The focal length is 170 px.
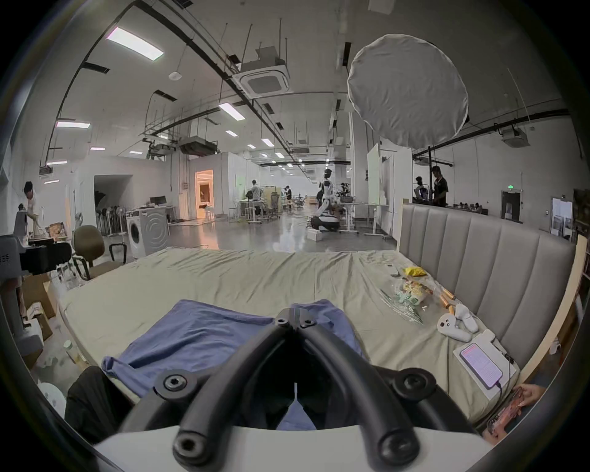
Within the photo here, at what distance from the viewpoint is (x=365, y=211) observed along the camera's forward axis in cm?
540.2

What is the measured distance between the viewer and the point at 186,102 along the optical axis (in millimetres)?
4522

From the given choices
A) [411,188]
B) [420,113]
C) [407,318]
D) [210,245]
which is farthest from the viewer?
[210,245]

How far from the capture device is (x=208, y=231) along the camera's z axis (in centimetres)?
473.0

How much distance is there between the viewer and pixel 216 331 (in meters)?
0.440

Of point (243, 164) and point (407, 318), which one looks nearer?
point (407, 318)

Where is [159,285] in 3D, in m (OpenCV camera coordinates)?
(-0.669, 0.241, 0.670)

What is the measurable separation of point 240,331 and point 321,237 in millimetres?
3104

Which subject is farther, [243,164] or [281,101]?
[243,164]

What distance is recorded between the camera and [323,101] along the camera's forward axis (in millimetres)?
5604

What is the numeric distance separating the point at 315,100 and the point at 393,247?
634.8 cm

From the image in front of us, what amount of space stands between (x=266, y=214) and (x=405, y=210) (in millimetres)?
5901

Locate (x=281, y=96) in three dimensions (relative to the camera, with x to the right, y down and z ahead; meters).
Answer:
(-0.545, -5.509, 5.426)

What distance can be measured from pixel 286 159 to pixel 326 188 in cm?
445.0

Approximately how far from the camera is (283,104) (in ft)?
19.597

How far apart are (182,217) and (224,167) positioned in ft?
9.514

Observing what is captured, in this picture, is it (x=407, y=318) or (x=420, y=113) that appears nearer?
(x=407, y=318)

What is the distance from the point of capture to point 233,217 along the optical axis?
7.046 metres

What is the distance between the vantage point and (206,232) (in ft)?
15.238

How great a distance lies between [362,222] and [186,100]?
26.052 ft

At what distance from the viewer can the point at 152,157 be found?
5.656 meters

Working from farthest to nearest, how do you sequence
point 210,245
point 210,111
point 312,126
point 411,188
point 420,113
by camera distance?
point 312,126
point 210,111
point 210,245
point 411,188
point 420,113

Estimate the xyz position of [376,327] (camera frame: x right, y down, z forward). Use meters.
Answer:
(0.248, 0.280, 0.450)
